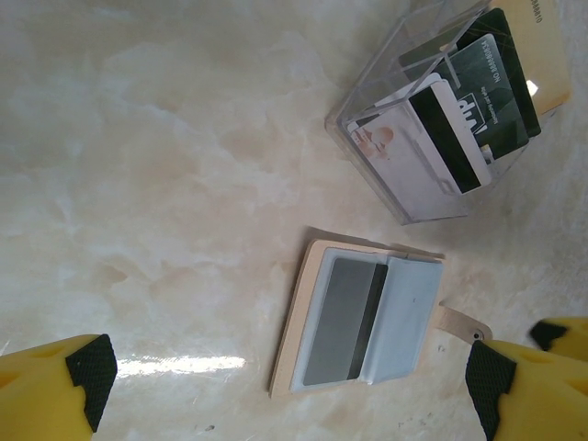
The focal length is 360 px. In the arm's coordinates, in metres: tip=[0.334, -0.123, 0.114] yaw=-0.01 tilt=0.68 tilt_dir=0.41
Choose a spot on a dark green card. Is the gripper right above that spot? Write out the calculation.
Dark green card: pixel (491, 87)
Where the gripper would land: (166, 261)
Gap right in the picture ≈ 0.173 m
Gap up in the picture ≈ 0.090 m
Picture right, in the arm's axes = (cos(yaw), sin(yaw)) = (cos(-0.01), sin(-0.01)) = (1.000, -0.010)
Picture up, in the arm's axes = (-sin(yaw), cos(yaw)) = (0.010, 1.000)
Move = gap right · picture right + gap up · picture up = 0.173 · (1.000, -0.010) + 0.090 · (0.010, 1.000) = (0.174, 0.088) m
Target = tip + move = (0.334, -0.123) + (0.174, 0.088) = (0.508, -0.035) m
Length of the move = √(0.174² + 0.088²) = 0.195 m
Lined up (within 0.02 m)? 0.195 ≥ 0.02, so no
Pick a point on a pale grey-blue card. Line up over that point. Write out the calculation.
Pale grey-blue card: pixel (404, 313)
Where the gripper would land: (166, 261)
Gap right in the picture ≈ 0.173 m
Gap up in the picture ≈ -0.068 m
Picture right, in the arm's axes = (cos(yaw), sin(yaw)) = (cos(-0.01), sin(-0.01)) = (1.000, -0.010)
Picture up, in the arm's axes = (-sin(yaw), cos(yaw)) = (0.010, 1.000)
Move = gap right · picture right + gap up · picture up = 0.173 · (1.000, -0.010) + (-0.068) · (0.010, 1.000) = (0.172, -0.070) m
Target = tip + move = (0.334, -0.123) + (0.172, -0.070) = (0.506, -0.193) m
Length of the move = √(0.172² + (-0.070)²) = 0.186 m
Lined up before moving (within 0.02 m)? 0.186 ≥ 0.02, so no
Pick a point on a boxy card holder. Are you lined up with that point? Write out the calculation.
Boxy card holder: pixel (342, 124)
Where the gripper would land: (166, 261)
Gap right in the picture ≈ 0.102 m
Gap up in the picture ≈ 0.068 m
Picture right, in the arm's axes = (cos(yaw), sin(yaw)) = (cos(-0.01), sin(-0.01)) = (1.000, -0.010)
Picture up, in the arm's axes = (-sin(yaw), cos(yaw)) = (0.010, 1.000)
Move = gap right · picture right + gap up · picture up = 0.102 · (1.000, -0.010) + 0.068 · (0.010, 1.000) = (0.103, 0.067) m
Target = tip + move = (0.334, -0.123) + (0.103, 0.067) = (0.437, -0.056) m
Length of the move = √(0.103² + 0.067²) = 0.123 m
Lined up (within 0.02 m)? 0.123 ≥ 0.02, so no
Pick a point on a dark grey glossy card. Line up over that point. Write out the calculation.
Dark grey glossy card: pixel (340, 322)
Where the gripper would land: (166, 261)
Gap right in the picture ≈ 0.109 m
Gap up in the picture ≈ -0.058 m
Picture right, in the arm's axes = (cos(yaw), sin(yaw)) = (cos(-0.01), sin(-0.01)) = (1.000, -0.010)
Picture up, in the arm's axes = (-sin(yaw), cos(yaw)) = (0.010, 1.000)
Move = gap right · picture right + gap up · picture up = 0.109 · (1.000, -0.010) + (-0.058) · (0.010, 1.000) = (0.108, -0.059) m
Target = tip + move = (0.334, -0.123) + (0.108, -0.059) = (0.442, -0.182) m
Length of the move = √(0.108² + (-0.059)²) = 0.123 m
Lined up before moving (within 0.02 m)? 0.123 ≥ 0.02, so no
